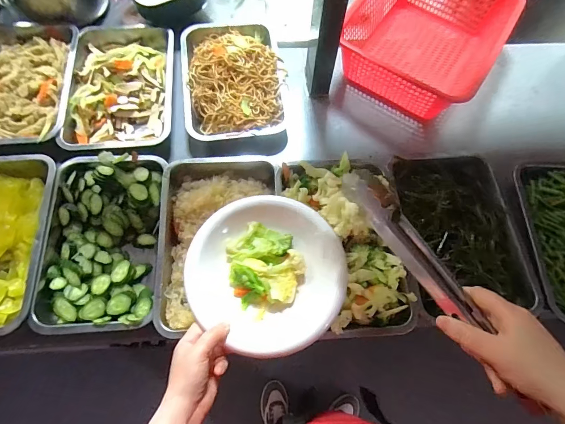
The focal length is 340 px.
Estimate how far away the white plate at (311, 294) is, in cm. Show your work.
Edge pixels: (265, 195), (265, 358)
True span ~ 22.6 cm
Apparent span = 358 - 195 = 163 px
Depth = focal length * true span / apparent span = 340 * 22.6 / 163 = 47.1 cm
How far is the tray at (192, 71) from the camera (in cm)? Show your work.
Edge pixels: (232, 25), (232, 139)
True span ~ 23.1 cm
Apparent span = 139 - 25 = 114 px
Depth = focal length * true span / apparent span = 340 * 23.1 / 114 = 68.9 cm
